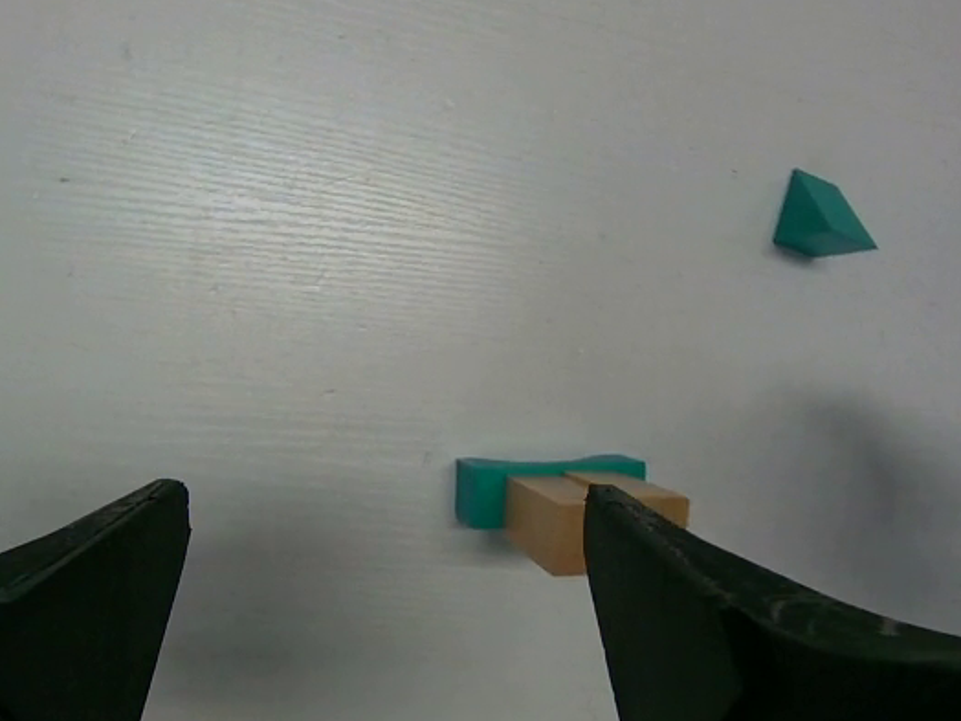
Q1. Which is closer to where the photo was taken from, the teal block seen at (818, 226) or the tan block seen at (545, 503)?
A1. The tan block, by the look of it.

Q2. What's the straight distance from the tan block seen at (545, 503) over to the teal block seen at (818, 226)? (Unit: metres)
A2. About 0.179 m, straight-line.

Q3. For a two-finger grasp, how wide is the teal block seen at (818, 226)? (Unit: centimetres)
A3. The teal block seen at (818, 226): about 3.5 cm.

